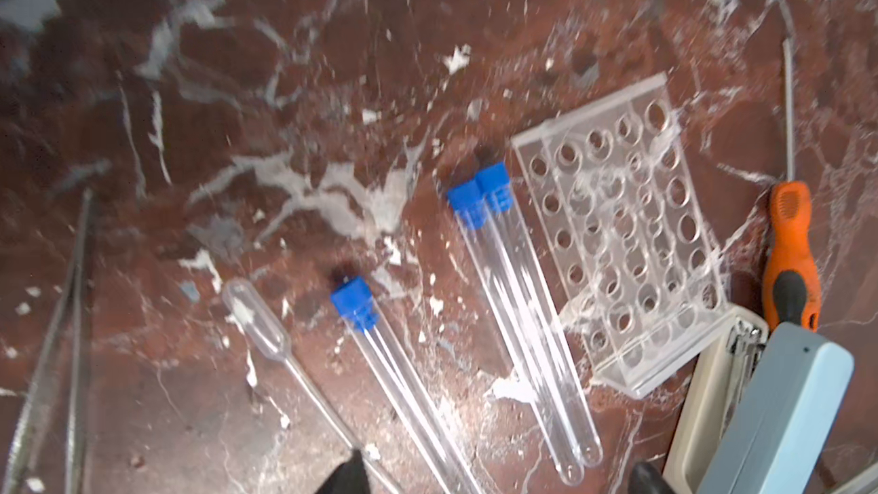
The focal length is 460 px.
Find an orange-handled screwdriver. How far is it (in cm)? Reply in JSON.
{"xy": [792, 290], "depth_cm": 28.6}
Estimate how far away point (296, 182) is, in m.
0.195
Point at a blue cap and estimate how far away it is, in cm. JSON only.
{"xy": [354, 302], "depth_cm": 19.6}
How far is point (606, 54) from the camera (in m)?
0.256
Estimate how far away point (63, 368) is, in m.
0.165
